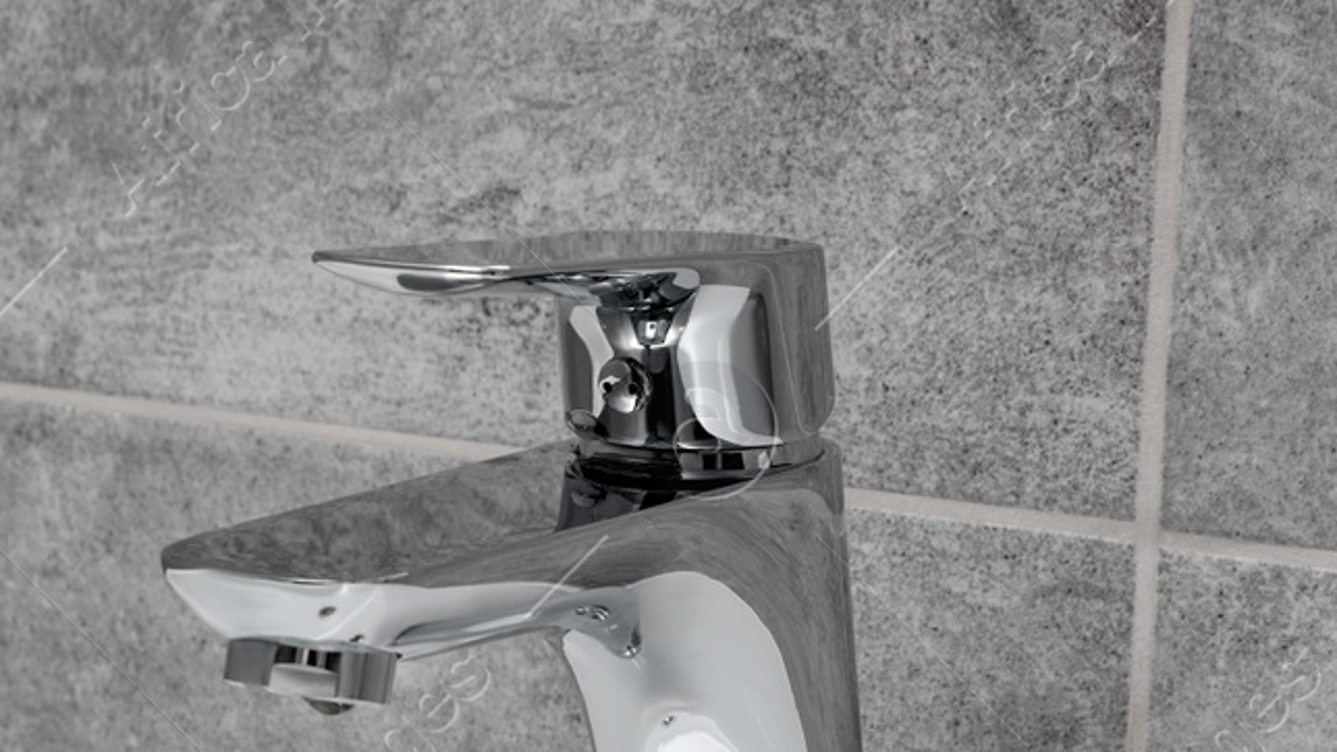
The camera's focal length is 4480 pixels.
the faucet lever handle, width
Roughly 0.037 m
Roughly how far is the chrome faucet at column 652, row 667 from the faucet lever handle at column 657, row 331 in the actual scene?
Roughly 0.056 m
